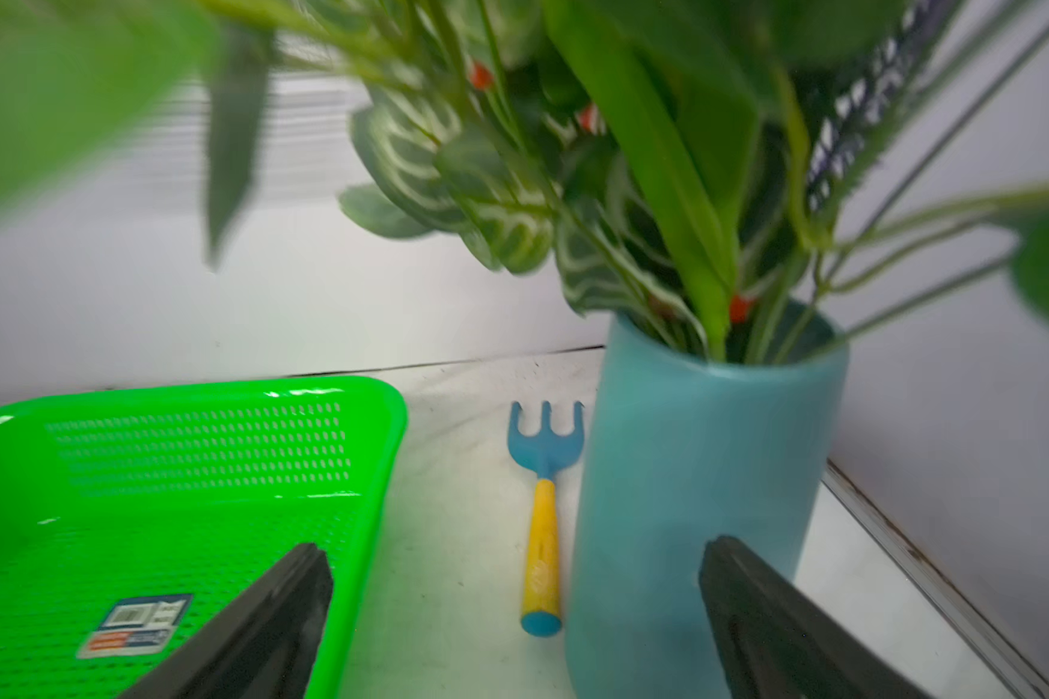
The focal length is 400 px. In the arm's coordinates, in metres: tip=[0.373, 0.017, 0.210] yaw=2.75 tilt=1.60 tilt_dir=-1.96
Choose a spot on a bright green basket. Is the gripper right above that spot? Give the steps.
Bright green basket: at (115, 494)
Spot straight below the gripper: below the image
Error right in the image ≈ -0.357 m
Error up in the image ≈ 0.193 m
Image right, in the arm's axes = (cos(yaw), sin(yaw)) = (cos(2.75), sin(2.75)) = (-0.924, 0.382)
Image up, in the arm's axes = (-sin(yaw), cos(yaw)) = (-0.382, -0.924)
Move = error right × image right + error up × image up = -0.357 × (-0.924, 0.382) + 0.193 × (-0.382, -0.924) = (0.256, -0.315) m
New position = tip + move = (0.373, 0.017) + (0.256, -0.315) = (0.629, -0.298) m
Length of the move = √(0.256² + (-0.315)²) = 0.406 m
Lined up (within 0.02 m)? 0.406 ≥ 0.02, so no
